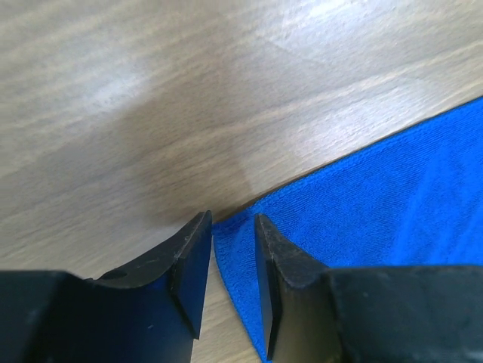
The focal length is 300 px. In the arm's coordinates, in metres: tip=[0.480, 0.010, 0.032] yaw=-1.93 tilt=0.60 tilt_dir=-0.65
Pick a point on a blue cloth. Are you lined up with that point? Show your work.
Blue cloth: at (400, 202)
Where the gripper would land if it went straight down: (228, 208)
Error right in the picture ≈ 0.109 m
Error up in the picture ≈ -0.006 m (measured in the arm's xy plane; from this camera angle, the point appears above the landing spot)
Picture right, in the arm's axes = (cos(yaw), sin(yaw)) = (cos(-1.93), sin(-1.93)) = (-0.352, -0.936)
Picture up, in the arm's axes = (-sin(yaw), cos(yaw)) = (0.936, -0.352)
Move = error right × picture right + error up × picture up = 0.109 × (-0.352, -0.936) + (-0.006) × (0.936, -0.352) = (-0.044, -0.100) m
Target = tip + move = (0.480, 0.010) + (-0.044, -0.100) = (0.436, -0.090) m
Length of the move = √((-0.044)² + (-0.100)²) = 0.109 m
Lined up (within 0.02 m)? 0.109 ≥ 0.02, so no
